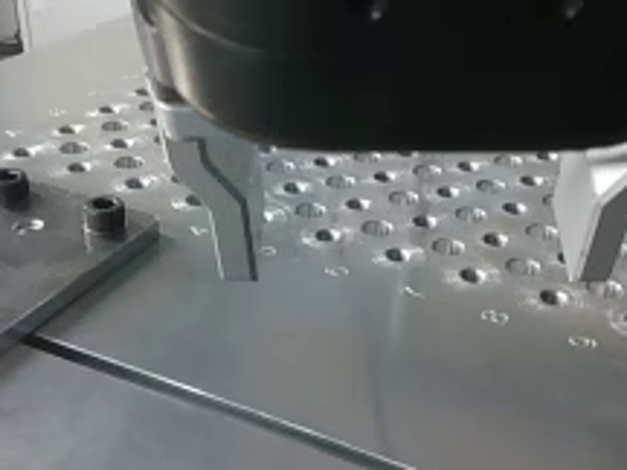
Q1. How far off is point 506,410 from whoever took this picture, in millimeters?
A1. 173mm

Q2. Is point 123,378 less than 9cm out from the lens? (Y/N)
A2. N

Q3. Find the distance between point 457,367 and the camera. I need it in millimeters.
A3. 185mm

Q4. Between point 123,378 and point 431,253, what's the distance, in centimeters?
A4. 8.5cm

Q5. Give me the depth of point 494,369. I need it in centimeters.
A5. 18.4cm

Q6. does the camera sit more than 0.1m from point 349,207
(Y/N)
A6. Y

